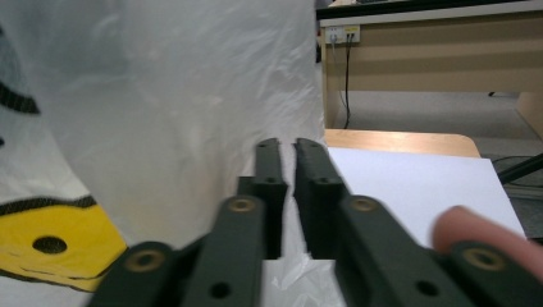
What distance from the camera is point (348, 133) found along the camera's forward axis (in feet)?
1.74

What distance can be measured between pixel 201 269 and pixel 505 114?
7.578 feet

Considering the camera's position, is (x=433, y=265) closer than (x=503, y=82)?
Yes

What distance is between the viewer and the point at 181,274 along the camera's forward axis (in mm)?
62

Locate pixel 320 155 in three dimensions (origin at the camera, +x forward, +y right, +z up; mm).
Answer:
(96, 17, -1)

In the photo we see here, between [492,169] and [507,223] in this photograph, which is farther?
[492,169]

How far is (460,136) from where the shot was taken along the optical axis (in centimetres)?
47.9

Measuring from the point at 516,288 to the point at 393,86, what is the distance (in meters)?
1.60

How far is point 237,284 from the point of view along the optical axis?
4.9cm

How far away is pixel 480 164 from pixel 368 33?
3.886 feet

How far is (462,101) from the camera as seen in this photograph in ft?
6.57

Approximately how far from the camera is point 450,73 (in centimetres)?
137.1

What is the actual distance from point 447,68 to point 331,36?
23.42 inches

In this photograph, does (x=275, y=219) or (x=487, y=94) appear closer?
(x=275, y=219)

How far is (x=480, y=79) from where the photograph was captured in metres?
1.35

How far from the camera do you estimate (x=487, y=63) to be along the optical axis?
130.5 cm

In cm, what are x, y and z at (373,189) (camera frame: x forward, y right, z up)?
(36.7, 13.5, -4.9)

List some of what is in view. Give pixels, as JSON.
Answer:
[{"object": "bag", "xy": [56, 238]}]
